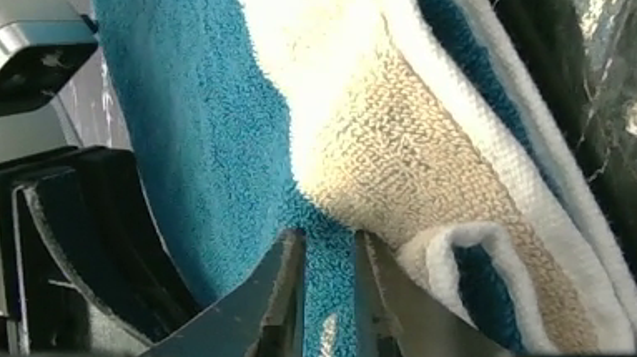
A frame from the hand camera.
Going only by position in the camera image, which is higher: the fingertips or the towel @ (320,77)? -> the towel @ (320,77)
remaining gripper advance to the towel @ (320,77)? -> ~2.1 cm
